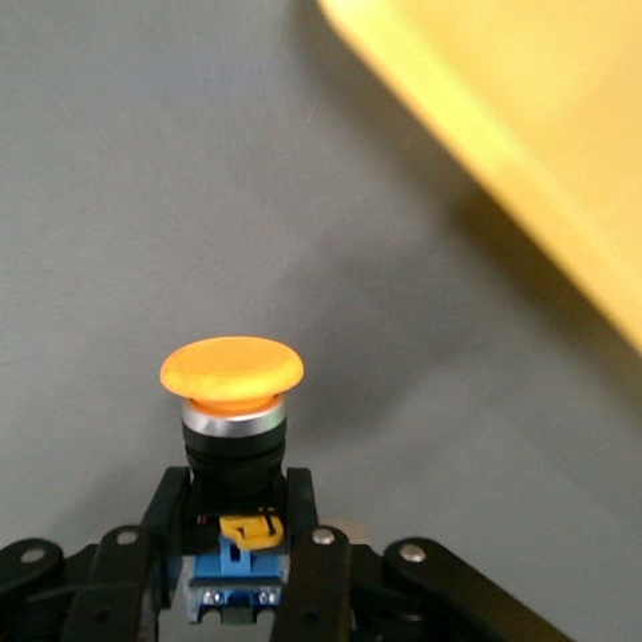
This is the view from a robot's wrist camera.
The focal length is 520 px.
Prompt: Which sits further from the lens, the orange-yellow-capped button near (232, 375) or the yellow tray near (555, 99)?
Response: The yellow tray

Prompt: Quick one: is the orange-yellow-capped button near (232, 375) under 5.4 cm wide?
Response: Yes

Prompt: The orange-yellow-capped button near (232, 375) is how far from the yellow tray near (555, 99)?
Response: About 16.3 cm

